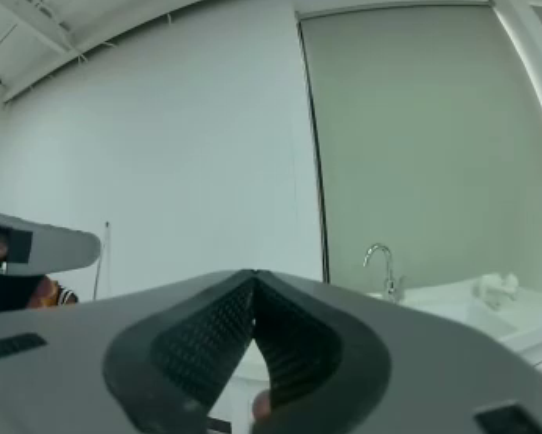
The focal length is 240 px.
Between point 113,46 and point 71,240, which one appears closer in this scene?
point 71,240

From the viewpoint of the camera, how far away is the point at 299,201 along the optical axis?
1.043 metres

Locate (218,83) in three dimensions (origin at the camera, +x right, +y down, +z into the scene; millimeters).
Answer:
(-298, -738, 1165)

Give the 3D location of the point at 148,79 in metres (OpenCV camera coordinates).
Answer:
(-0.848, -0.901, 1.305)

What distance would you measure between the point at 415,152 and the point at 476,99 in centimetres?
53.9

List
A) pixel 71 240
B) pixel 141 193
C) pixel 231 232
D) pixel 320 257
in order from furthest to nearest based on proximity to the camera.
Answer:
pixel 141 193 → pixel 231 232 → pixel 320 257 → pixel 71 240

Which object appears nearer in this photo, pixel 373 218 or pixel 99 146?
pixel 373 218

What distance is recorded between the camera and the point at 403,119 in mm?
1103

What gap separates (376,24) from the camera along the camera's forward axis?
1.122 meters

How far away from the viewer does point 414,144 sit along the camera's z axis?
1.090 meters

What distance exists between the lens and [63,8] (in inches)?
41.11

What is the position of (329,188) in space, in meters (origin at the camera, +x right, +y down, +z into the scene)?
(0.302, -0.138, 1.196)

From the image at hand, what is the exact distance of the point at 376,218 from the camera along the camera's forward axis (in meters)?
1.138

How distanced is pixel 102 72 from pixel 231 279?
2.255m

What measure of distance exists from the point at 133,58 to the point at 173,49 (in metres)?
0.390

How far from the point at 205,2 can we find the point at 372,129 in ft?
4.920

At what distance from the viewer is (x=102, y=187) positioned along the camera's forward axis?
1343 millimetres

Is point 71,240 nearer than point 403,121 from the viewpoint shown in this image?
Yes

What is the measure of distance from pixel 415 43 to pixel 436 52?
140 millimetres

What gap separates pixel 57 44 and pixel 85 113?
2.620 feet

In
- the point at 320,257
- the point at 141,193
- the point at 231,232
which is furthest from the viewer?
the point at 141,193

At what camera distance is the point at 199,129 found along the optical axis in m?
1.180

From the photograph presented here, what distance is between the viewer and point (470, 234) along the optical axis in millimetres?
1022
